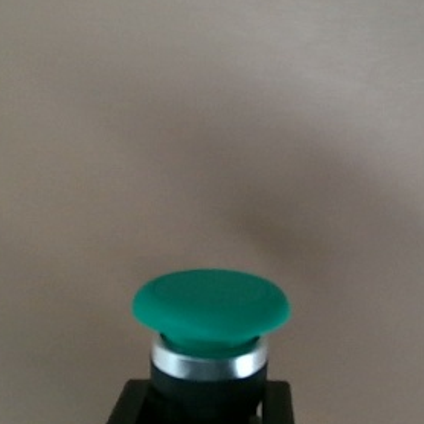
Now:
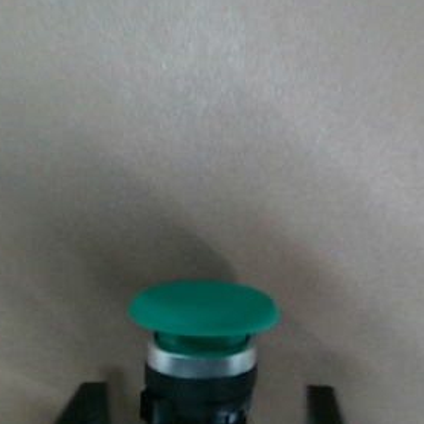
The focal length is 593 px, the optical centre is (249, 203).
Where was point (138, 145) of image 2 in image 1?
[408, 261]
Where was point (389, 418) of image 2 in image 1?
out of view
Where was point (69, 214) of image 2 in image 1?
[377, 294]
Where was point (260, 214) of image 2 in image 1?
out of view
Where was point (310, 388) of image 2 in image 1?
on the gripper
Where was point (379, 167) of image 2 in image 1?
out of view
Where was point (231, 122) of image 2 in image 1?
out of view
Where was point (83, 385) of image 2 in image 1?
on the gripper
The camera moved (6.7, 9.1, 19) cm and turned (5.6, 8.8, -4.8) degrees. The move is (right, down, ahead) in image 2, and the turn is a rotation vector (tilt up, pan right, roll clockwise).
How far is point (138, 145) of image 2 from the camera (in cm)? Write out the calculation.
Match in image 1: (408, 261)
Lens distortion: small
Without the rotation = (408, 261) rotated by (-5.6, -8.8, 4.8) degrees = (308, 327)
Disparity in y = 327 - 145 = 182 px
Pixels from centre = 327 - 203 = 124 px
Depth = (focal length × move down - pixels from centre × move ahead) / disparity = (593 × 9.1 - 124 × 19) / 182 = (5396.3 - 2356) / 182 = 3040.3 / 182 = 16.7 cm
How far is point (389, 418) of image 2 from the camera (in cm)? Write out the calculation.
Match in image 1: out of view, so can't triangulate
Estimated depth ≈ 17.7 cm
